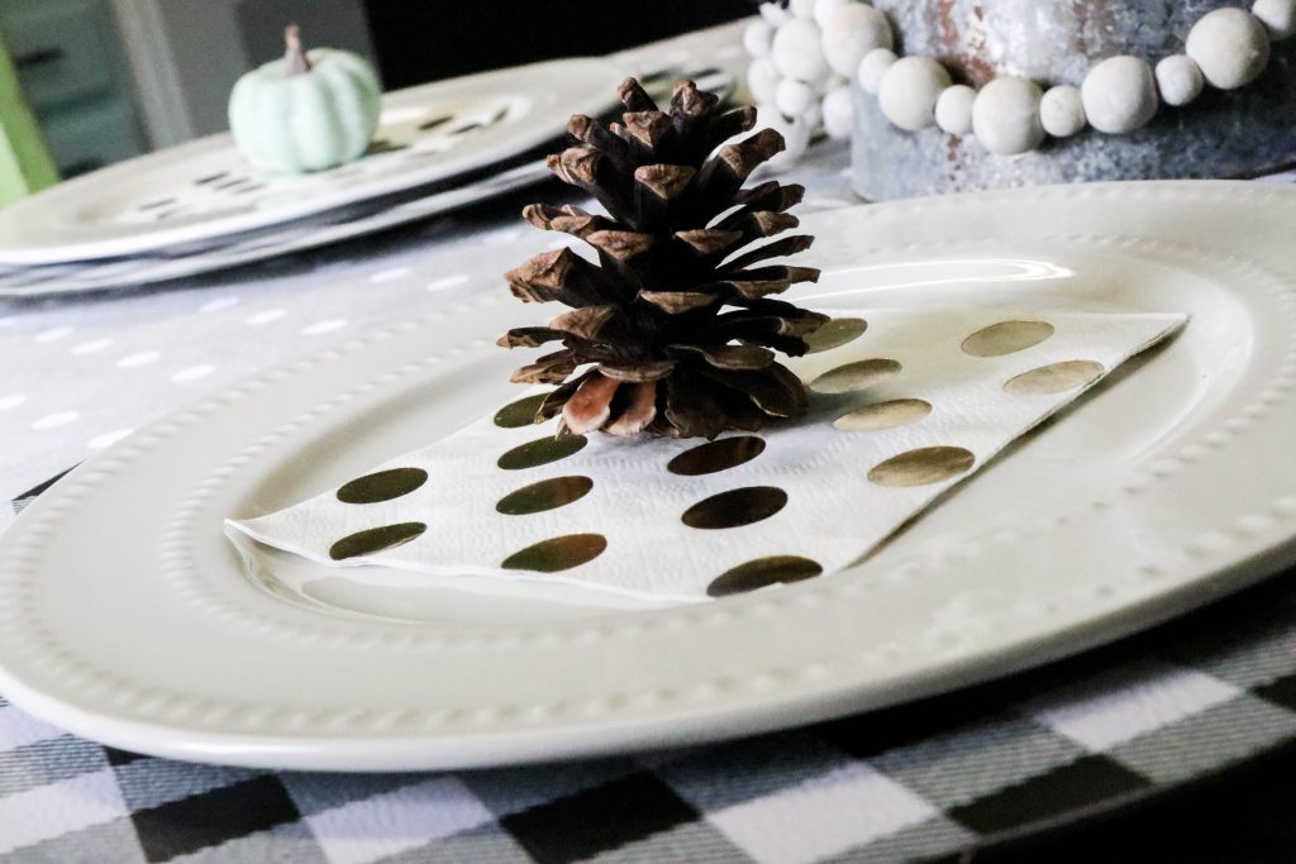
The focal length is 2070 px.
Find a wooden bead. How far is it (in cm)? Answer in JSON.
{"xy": [1229, 47], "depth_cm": 47.5}
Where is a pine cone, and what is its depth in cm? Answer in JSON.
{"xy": [666, 277], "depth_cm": 40.1}
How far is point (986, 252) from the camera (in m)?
0.46
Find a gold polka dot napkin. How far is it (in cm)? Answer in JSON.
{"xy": [723, 485], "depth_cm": 37.9}
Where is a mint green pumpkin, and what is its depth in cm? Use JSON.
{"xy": [305, 109], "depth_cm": 68.8}
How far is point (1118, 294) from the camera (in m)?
0.43
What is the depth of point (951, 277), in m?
0.46
